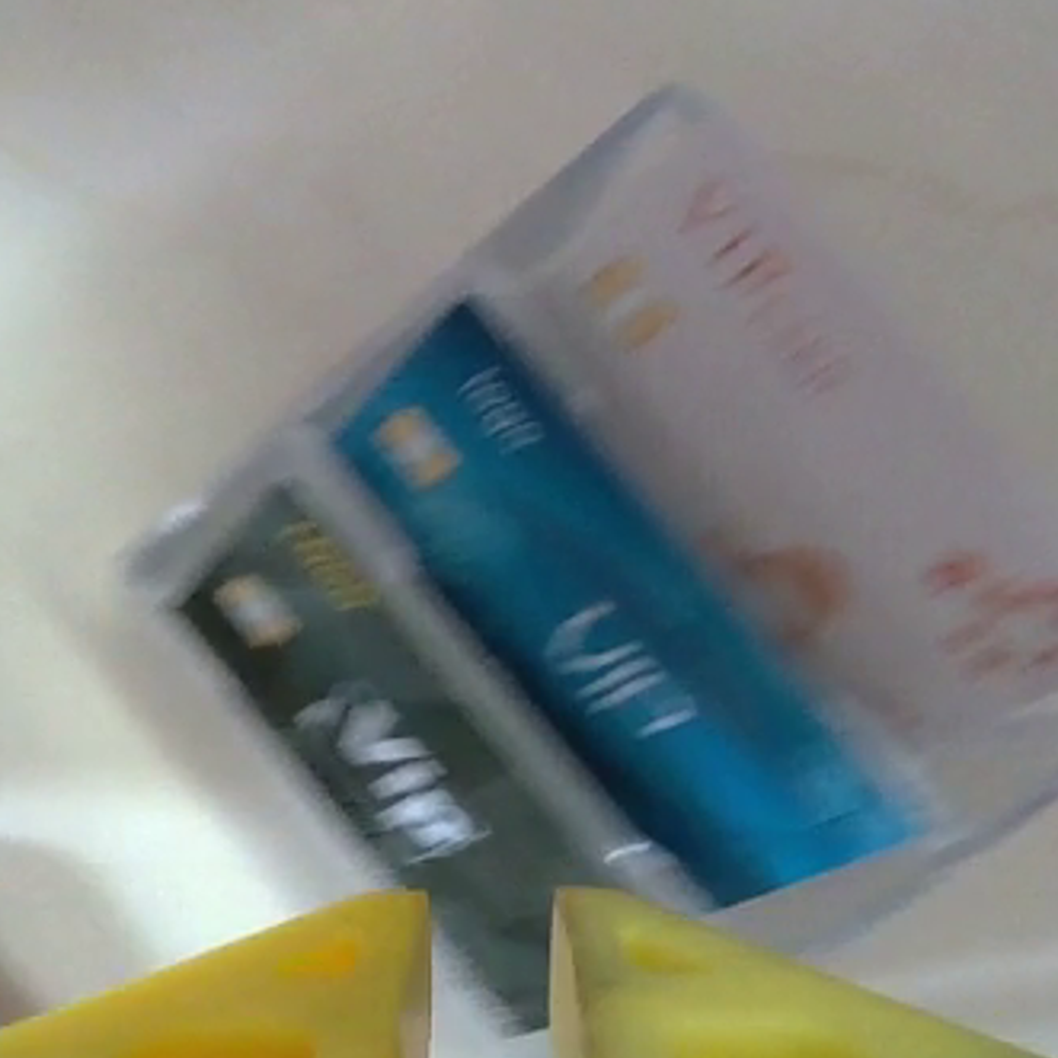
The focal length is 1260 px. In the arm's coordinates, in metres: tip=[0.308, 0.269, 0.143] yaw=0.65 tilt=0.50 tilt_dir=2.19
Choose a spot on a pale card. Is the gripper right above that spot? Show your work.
Pale card: at (835, 445)
Going straight down, the gripper lands at: (480, 765)
Error right in the picture ≈ 0.046 m
Error up in the picture ≈ 0.044 m
Picture right, in the arm's axes = (cos(yaw), sin(yaw)) = (cos(0.65), sin(0.65)) = (0.796, 0.605)
Picture up, in the arm's axes = (-sin(yaw), cos(yaw)) = (-0.605, 0.796)
Move = error right × picture right + error up × picture up = 0.046 × (0.796, 0.605) + 0.044 × (-0.605, 0.796) = (0.010, 0.063) m
New position = tip + move = (0.308, 0.269) + (0.010, 0.063) = (0.318, 0.332) m
Distance to move = √(0.010² + 0.063²) = 0.064 m
Lined up (within 0.02 m)? 0.064 ≥ 0.02, so no
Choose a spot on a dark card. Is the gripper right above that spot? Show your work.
Dark card: at (340, 701)
Going straight down, the gripper lands at: (480, 765)
Error right in the picture ≈ -0.021 m
Error up in the picture ≈ 0.007 m
Picture right, in the arm's axes = (cos(yaw), sin(yaw)) = (cos(0.65), sin(0.65)) = (0.796, 0.605)
Picture up, in the arm's axes = (-sin(yaw), cos(yaw)) = (-0.605, 0.796)
Move = error right × picture right + error up × picture up = -0.021 × (0.796, 0.605) + 0.007 × (-0.605, 0.796) = (-0.021, -0.007) m
New position = tip + move = (0.308, 0.269) + (-0.021, -0.007) = (0.287, 0.262) m
Distance to move = √((-0.021)² + (-0.007)²) = 0.022 m
Lined up (within 0.02 m)? 0.022 ≥ 0.02, so no
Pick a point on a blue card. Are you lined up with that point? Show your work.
Blue card: at (596, 650)
Going straight down, the gripper lands at: (480, 765)
Error right in the picture ≈ 0.016 m
Error up in the picture ≈ 0.016 m
Picture right, in the arm's axes = (cos(yaw), sin(yaw)) = (cos(0.65), sin(0.65)) = (0.796, 0.605)
Picture up, in the arm's axes = (-sin(yaw), cos(yaw)) = (-0.605, 0.796)
Move = error right × picture right + error up × picture up = 0.016 × (0.796, 0.605) + 0.016 × (-0.605, 0.796) = (0.003, 0.022) m
New position = tip + move = (0.308, 0.269) + (0.003, 0.022) = (0.311, 0.291) m
Distance to move = √(0.003² + 0.022²) = 0.022 m
Lined up (within 0.02 m)? 0.022 ≥ 0.02, so no
